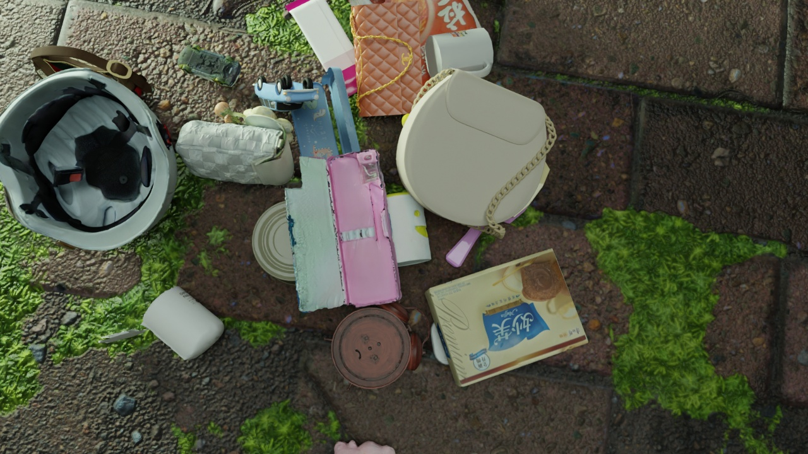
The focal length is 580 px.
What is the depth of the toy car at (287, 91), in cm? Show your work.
Opposite edges: (253, 86), (321, 86)
Actual size ≈ 10.6 cm
Apparent size = 321 - 253 = 68 px
Distance from the camera = focal length * actual size / apparent size = 580 * 10.6 / 68 = 90.4 cm
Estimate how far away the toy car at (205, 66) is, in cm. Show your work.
Opposite edges: (179, 54), (239, 75)
Actual size ≈ 10.6 cm
Apparent size = sqrt((239 - 179)^2 + (75 - 54)^2) = 64 px
Distance from the camera = focal length * actual size / apparent size = 580 * 10.6 / 64 = 96.1 cm
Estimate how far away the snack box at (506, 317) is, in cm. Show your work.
Opposite edges: (440, 340), (570, 294)
Actual size ≈ 21.1 cm
Apparent size = sqrt((570 - 440)^2 + (340 - 294)^2) = 138 px
Distance from the camera = focal length * actual size / apparent size = 580 * 21.1 / 138 = 88.7 cm
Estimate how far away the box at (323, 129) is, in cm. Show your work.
Opposite edges: (329, 68), (350, 152)
Actual size ≈ 14.2 cm
Apparent size = sqrt((350 - 329)^2 + (152 - 68)^2) = 87 px
Distance from the camera = focal length * actual size / apparent size = 580 * 14.2 / 87 = 94.7 cm
